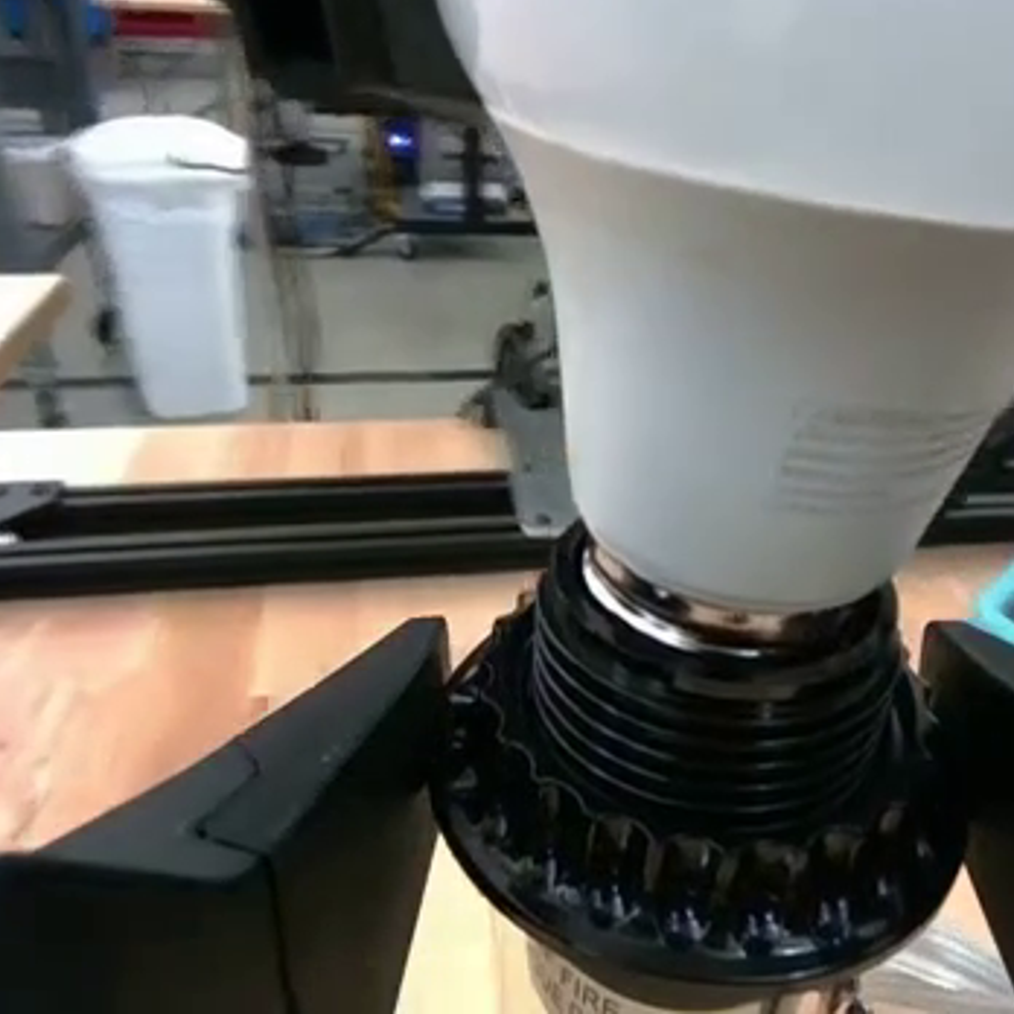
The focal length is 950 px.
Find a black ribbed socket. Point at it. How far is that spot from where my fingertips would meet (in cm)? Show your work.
Where the fingertips would meet: pixel (690, 663), depth ≈ 11.0 cm
Black ribbed socket: pixel (683, 756), depth ≈ 8.3 cm
Ahead = object depth - fingertip depth = 8.3 - 11.0 = -2.7 cm
Right of the fingertips ≈ -0.3 cm
Down from the fingertips ≈ 0.4 cm
Straight-line distance = sqrt(ahead^2 + right^2 + down^2) = sqrt((-2.7)^2 + (-0.3)^2 + 0.4^2) = 2.7 cm
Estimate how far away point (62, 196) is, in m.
2.17
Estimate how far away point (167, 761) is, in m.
0.37
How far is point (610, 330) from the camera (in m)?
0.07
